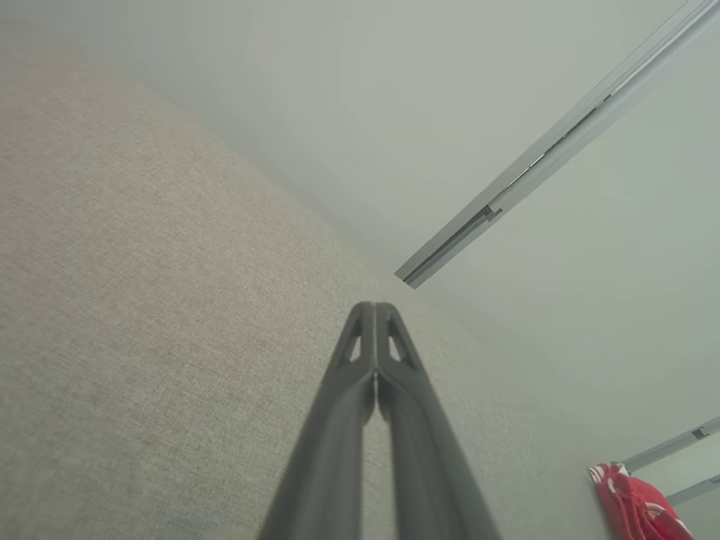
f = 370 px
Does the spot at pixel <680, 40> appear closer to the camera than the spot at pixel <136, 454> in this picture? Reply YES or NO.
NO.

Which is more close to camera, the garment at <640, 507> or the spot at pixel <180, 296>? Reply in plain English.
The spot at pixel <180, 296> is closer.

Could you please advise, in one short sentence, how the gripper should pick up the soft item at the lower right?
Pinch a raised fold gently and lift it slowly so that it doesn't slip or snag.

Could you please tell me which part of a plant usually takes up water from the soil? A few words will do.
The roots

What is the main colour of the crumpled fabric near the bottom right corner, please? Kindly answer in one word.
Red

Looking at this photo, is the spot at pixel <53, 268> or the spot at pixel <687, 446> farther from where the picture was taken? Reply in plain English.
The spot at pixel <687, 446>, it's more distant.

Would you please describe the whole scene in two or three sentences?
A grey two-fingered gripper points out over a plain, beige-grey textured surface. Pale panels or walls with metallic strips rise beyond it, and the view is tilted. A piece of patterned cloth is partly visible in the lower right corner.

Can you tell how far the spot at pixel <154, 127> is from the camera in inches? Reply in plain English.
Around 13.4 inches.

